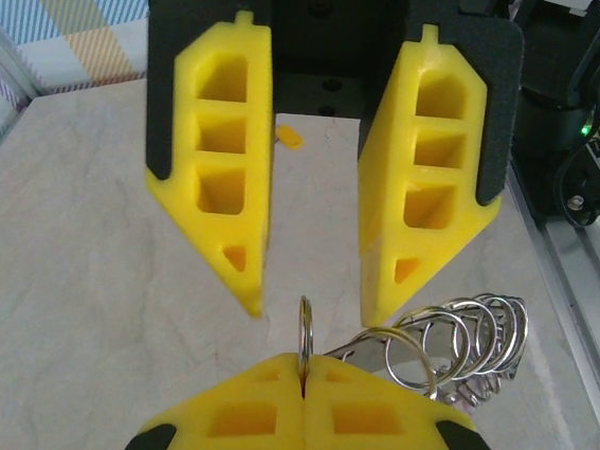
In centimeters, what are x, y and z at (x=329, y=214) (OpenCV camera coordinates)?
(3.1, -1.1, 43.1)

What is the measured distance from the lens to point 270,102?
0.303ft

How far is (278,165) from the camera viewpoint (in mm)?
492

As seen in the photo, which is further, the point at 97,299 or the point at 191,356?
the point at 97,299

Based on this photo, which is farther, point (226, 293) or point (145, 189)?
point (145, 189)

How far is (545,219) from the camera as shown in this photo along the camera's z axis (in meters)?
0.376

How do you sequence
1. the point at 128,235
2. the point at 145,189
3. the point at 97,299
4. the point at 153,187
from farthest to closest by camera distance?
1. the point at 145,189
2. the point at 128,235
3. the point at 97,299
4. the point at 153,187

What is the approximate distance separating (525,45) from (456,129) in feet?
1.024

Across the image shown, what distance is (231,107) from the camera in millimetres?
86

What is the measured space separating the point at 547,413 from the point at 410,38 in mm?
299

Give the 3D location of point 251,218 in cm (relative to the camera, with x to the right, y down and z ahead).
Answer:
(-1.0, -0.1, 8.8)

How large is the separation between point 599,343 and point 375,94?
0.301 m

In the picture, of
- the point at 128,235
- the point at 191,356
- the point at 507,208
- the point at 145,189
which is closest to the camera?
the point at 191,356

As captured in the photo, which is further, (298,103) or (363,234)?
(298,103)

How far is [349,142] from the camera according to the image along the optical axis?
0.492 meters

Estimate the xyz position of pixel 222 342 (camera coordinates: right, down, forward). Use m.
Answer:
(-0.068, 0.104, 0.367)

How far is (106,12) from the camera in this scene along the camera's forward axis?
659 mm

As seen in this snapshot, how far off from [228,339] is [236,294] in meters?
0.297

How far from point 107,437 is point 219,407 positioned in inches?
13.13

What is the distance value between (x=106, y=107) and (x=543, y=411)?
684 mm

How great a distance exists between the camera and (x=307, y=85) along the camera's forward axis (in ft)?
0.435

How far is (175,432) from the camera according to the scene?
62 mm

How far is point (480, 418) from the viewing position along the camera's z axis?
291 mm
